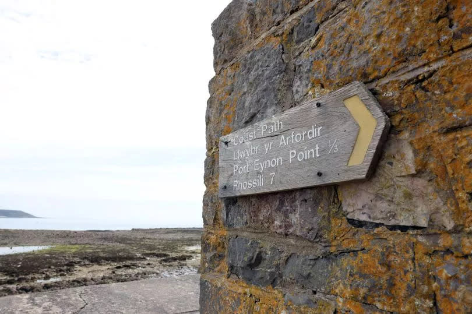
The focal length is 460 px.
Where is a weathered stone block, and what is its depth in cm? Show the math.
Location: (395, 192)
Edge pixels: (340, 184), (444, 204)
Apparent size = sqrt((444 - 340)^2 + (204 - 184)^2) = 106 px
Physical size ≈ 24.8 cm
Depth = focal length * physical size / apparent size = 460 * 24.8 / 106 = 107.6 cm
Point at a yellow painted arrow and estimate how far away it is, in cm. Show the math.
Location: (363, 128)
Edge pixels: (358, 96), (361, 163)
Apparent size = sqrt((361 - 358)^2 + (163 - 96)^2) = 67 px
Physical size ≈ 16.5 cm
Depth = focal length * physical size / apparent size = 460 * 16.5 / 67 = 113.3 cm
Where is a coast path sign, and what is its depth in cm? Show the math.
Location: (306, 145)
Edge pixels: (219, 175), (387, 117)
Apparent size = sqrt((387 - 219)^2 + (175 - 117)^2) = 178 px
Physical size ≈ 48.9 cm
Depth = focal length * physical size / apparent size = 460 * 48.9 / 178 = 126.4 cm
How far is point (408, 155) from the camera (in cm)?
106.6
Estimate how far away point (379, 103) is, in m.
1.139
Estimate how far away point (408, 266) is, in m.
1.043
